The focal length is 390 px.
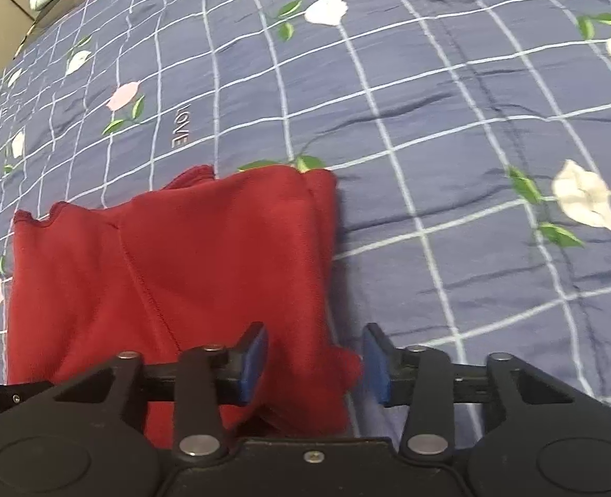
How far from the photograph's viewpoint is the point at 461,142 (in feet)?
0.786

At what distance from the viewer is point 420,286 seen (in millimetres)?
219

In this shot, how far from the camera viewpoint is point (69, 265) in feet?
0.646

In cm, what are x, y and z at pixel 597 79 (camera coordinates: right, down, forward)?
(22.1, -12.7, 21.3)

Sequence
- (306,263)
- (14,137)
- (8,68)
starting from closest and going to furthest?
(306,263), (14,137), (8,68)

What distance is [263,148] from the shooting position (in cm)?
29.6

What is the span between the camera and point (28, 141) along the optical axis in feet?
1.518

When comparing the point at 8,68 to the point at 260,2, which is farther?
the point at 8,68

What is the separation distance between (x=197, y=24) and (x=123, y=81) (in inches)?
4.56

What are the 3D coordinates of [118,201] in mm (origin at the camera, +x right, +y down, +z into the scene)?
(-179, -44, 340)

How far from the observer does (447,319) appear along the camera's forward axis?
0.681ft

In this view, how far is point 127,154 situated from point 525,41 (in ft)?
1.268

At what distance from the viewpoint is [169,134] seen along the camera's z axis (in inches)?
13.68

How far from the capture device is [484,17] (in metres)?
0.268

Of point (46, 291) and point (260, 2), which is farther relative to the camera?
point (260, 2)

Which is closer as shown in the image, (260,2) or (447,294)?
(447,294)

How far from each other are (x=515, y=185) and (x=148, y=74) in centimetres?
39.8

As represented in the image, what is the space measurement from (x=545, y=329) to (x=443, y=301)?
6.4 centimetres

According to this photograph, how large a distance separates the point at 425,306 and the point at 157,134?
0.296 metres

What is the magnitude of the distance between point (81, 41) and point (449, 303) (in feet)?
2.154

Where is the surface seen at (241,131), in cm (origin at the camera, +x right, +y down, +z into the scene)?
(-5.4, -9.8, 31.4)

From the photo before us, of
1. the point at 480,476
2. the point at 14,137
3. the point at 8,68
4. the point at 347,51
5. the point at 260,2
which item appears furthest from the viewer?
the point at 8,68

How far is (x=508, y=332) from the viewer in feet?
0.634
